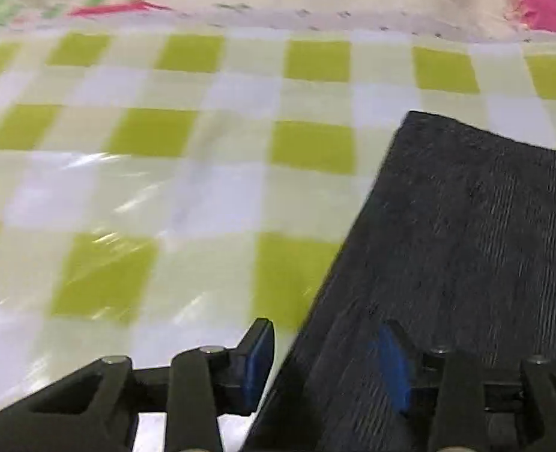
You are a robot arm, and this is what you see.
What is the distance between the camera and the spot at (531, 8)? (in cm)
39.2 centimetres

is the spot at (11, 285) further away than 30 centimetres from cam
no

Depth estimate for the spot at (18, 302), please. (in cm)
20.0 centimetres

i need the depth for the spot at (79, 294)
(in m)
0.203 metres

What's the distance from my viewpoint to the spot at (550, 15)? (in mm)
380 millimetres

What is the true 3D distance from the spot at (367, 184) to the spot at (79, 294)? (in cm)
17.3 centimetres

